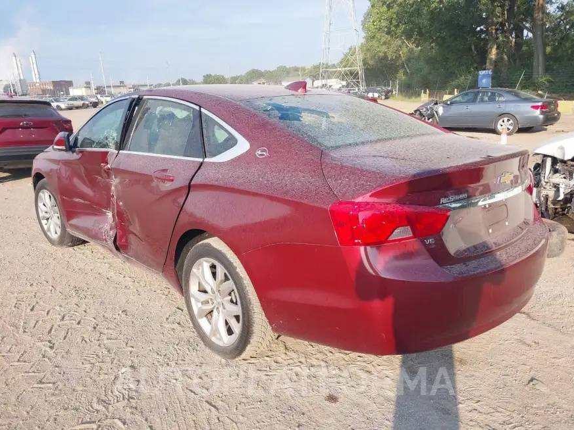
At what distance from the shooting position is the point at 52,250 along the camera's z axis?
5.02 meters

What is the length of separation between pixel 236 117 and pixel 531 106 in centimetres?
1320

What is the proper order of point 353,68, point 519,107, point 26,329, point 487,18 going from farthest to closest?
1. point 353,68
2. point 487,18
3. point 519,107
4. point 26,329

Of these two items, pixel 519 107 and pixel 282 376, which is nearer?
pixel 282 376

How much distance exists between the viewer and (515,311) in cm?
255

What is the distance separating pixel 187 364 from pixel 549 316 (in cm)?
245

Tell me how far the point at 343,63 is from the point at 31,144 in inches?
1960

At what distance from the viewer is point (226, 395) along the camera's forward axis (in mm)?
2608

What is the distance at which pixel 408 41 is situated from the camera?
145 feet

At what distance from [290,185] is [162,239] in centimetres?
121

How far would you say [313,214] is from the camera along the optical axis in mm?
2217

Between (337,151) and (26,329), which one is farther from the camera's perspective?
(26,329)

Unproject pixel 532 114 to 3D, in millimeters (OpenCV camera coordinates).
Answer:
(6919, -2833, 13624)

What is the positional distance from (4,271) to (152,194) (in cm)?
227

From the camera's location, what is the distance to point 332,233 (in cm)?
215

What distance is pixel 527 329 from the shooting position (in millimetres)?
3149

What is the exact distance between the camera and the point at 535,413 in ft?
7.72

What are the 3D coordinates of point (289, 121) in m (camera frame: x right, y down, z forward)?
(0.02, -0.54, 2.80)

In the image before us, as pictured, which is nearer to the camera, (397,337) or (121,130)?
(397,337)

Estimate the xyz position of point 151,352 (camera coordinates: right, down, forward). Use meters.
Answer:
(-0.86, 0.87, 3.05)

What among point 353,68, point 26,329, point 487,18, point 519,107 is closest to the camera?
point 26,329

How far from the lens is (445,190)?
2.20m

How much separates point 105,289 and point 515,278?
3121 mm
